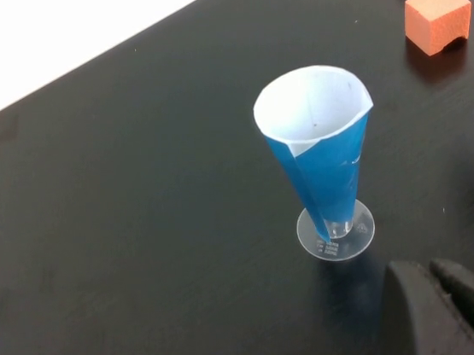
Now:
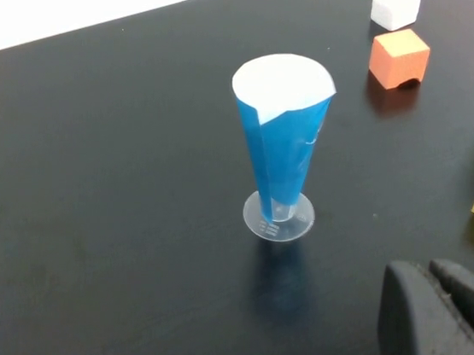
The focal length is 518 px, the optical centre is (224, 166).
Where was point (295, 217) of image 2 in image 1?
[354, 229]
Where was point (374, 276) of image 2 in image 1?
hidden
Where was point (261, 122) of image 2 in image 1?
[295, 155]
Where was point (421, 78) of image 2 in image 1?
[467, 35]
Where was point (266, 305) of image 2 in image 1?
[342, 339]
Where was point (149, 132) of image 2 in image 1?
[181, 160]
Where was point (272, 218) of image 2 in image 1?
[329, 236]
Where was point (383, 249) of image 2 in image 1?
[461, 250]
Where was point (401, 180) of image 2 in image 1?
[467, 162]
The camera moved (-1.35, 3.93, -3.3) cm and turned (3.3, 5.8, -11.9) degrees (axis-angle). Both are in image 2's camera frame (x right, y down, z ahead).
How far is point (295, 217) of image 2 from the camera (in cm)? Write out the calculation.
Match in image 1: (354, 229)
Lens distortion: small
Without the rotation = (354, 229) rotated by (-3.3, -5.8, 11.9) degrees = (282, 278)
Shift in y = 278 - 217 = 61 px
Pixels from centre = 278 - 166 = 112 px
Depth = (focal length * move down - pixels from centre * move ahead) / shift = (518 * 3.93 - 112 * (-3.3)) / 61 = (2035.74 - (-369.6)) / 61 = 2405.34 / 61 = 39.4 cm
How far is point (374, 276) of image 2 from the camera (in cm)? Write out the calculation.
Match in image 1: hidden, so can't triangulate
Estimated depth: about 35.7 cm
